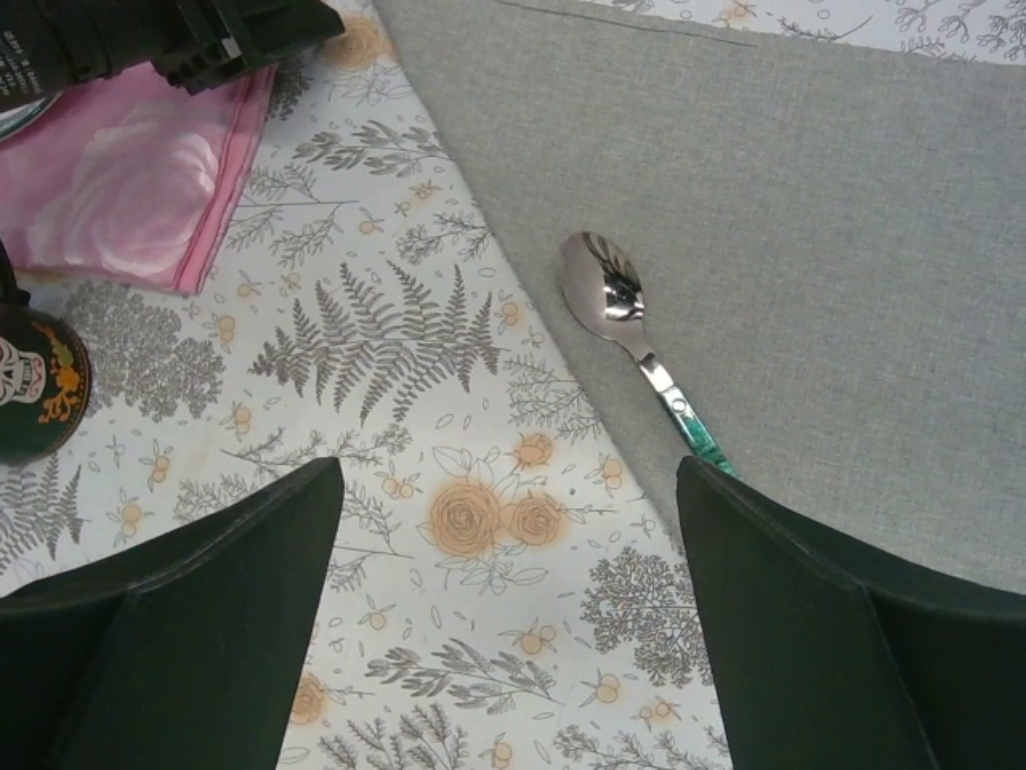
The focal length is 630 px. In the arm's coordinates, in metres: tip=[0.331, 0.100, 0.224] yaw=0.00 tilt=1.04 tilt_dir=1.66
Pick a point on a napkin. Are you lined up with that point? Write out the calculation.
Napkin: at (813, 201)
Where the gripper would land, going straight down: (569, 485)
Offset right in the picture: about 0.140 m
Offset up in the picture: about 0.159 m
Picture right, in the arm's axes = (cos(yaw), sin(yaw)) = (cos(0.00), sin(0.00)) = (1.000, 0.000)
Picture up, in the arm's axes = (-sin(yaw), cos(yaw)) = (0.000, 1.000)
Move = offset right * picture right + offset up * picture up = 0.140 * (1.000, 0.000) + 0.159 * (0.000, 1.000) = (0.140, 0.159) m
Target = tip + move = (0.331, 0.100) + (0.140, 0.159) = (0.471, 0.259) m
Distance to move = sqrt(0.140^2 + 0.159^2) = 0.212 m
Lined up (within 0.02 m)? 0.212 >= 0.02, so no
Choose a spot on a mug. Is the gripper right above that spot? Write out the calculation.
Mug: at (44, 360)
Where the gripper would land, going straight down: (569, 485)
Offset right in the picture: about -0.310 m
Offset up in the picture: about 0.072 m
Picture right, in the arm's axes = (cos(yaw), sin(yaw)) = (cos(0.00), sin(0.00)) = (1.000, 0.000)
Picture up, in the arm's axes = (-sin(yaw), cos(yaw)) = (0.000, 1.000)
Move = offset right * picture right + offset up * picture up = -0.310 * (1.000, 0.000) + 0.072 * (0.000, 1.000) = (-0.310, 0.072) m
Target = tip + move = (0.331, 0.100) + (-0.310, 0.072) = (0.021, 0.172) m
Distance to move = sqrt((-0.310)^2 + 0.072^2) = 0.318 m
Lined up (within 0.02 m)? 0.318 >= 0.02, so no
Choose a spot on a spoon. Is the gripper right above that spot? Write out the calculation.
Spoon: at (600, 276)
Where the gripper would land, going straight down: (569, 485)
Offset right in the picture: about 0.020 m
Offset up in the picture: about 0.111 m
Picture right, in the arm's axes = (cos(yaw), sin(yaw)) = (cos(0.00), sin(0.00)) = (1.000, 0.000)
Picture up, in the arm's axes = (-sin(yaw), cos(yaw)) = (0.000, 1.000)
Move = offset right * picture right + offset up * picture up = 0.020 * (1.000, 0.000) + 0.111 * (0.000, 1.000) = (0.020, 0.111) m
Target = tip + move = (0.331, 0.100) + (0.020, 0.111) = (0.351, 0.211) m
Distance to move = sqrt(0.020^2 + 0.111^2) = 0.113 m
Lined up (within 0.02 m)? 0.113 >= 0.02, so no
